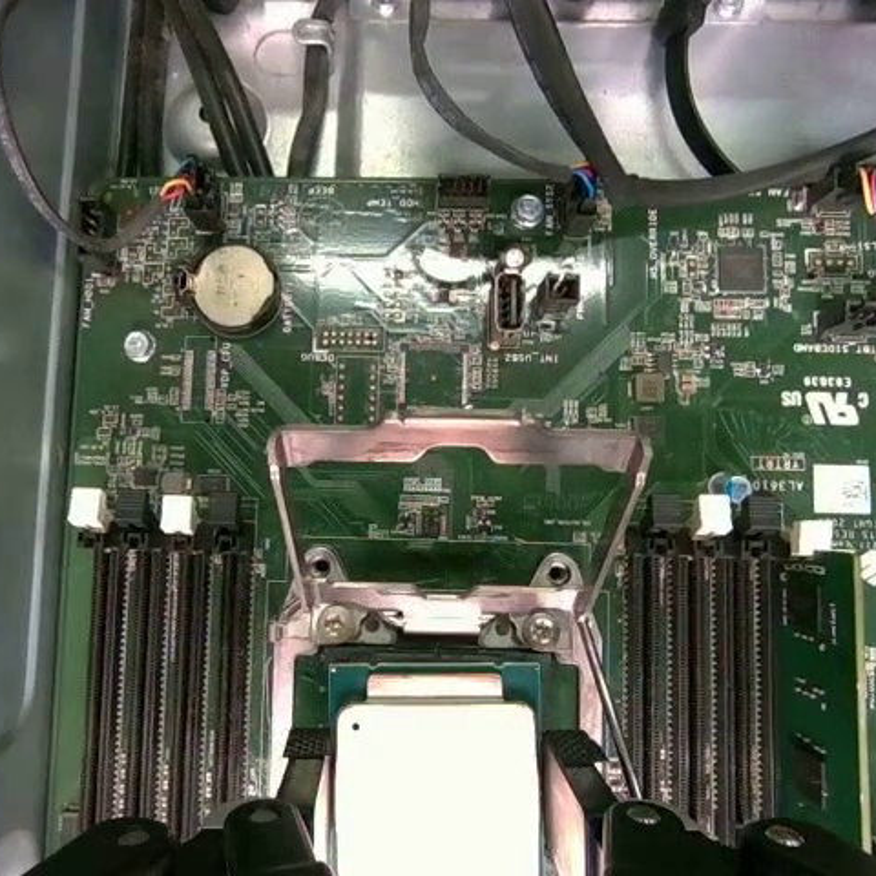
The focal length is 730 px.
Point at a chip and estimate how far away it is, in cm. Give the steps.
Position in the image: (738, 263)
Endpoints: (718, 269), (765, 269)
Apparent size = 765 - 718 = 47 px
Actual size: about 1.1 cm
Distance = focal length * actual size / apparent size = 730 * 1.1 / 47 = 17.1 cm
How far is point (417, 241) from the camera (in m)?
0.178
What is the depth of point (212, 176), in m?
0.169
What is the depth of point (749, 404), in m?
0.171
